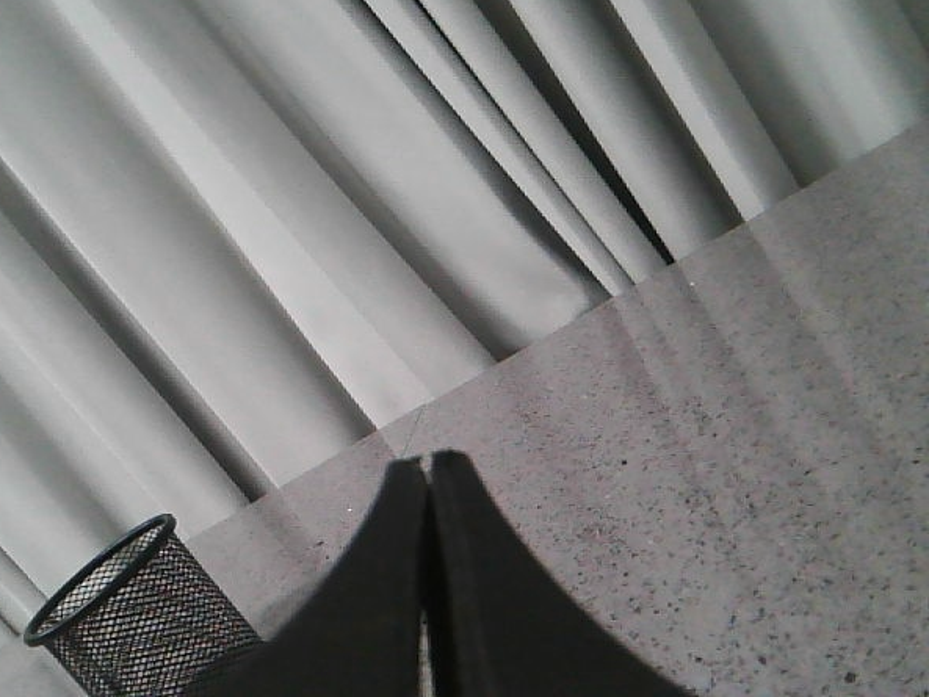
### Side of the bin at pixel <138, 621> with respect to the end effector: left or right? Format: JSON
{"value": "left"}

### For the hand to aim right at the bin at pixel <138, 621>, up or down according to its camera? Format: JSON
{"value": "down"}

### How far back from the lens is the bin at pixel <138, 621>? I need it in millimeters. No need to be exact. Format: JSON
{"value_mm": 390}

